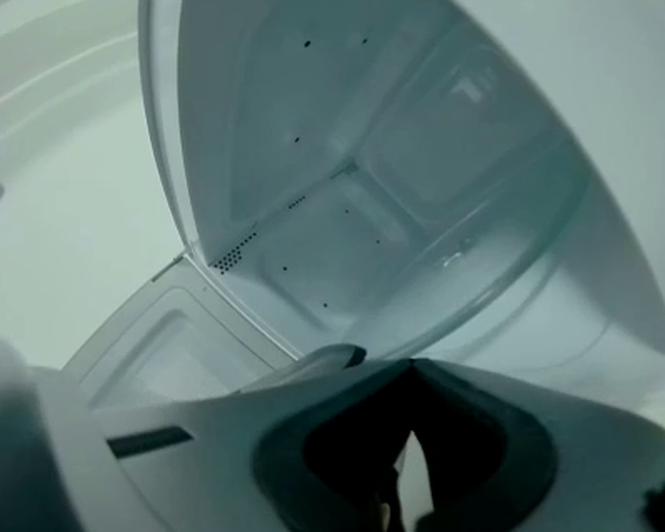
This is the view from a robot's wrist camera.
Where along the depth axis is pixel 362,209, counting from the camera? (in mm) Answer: Around 372 millimeters.
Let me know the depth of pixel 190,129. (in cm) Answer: Around 10.9 centimeters.
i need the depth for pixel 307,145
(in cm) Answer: Around 26.1 centimeters.
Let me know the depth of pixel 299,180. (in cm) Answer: Around 30.4 centimeters.
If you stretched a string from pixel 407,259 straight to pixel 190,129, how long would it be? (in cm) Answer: Around 31.1 centimeters.
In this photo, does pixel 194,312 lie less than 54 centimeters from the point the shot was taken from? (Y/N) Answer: Y.
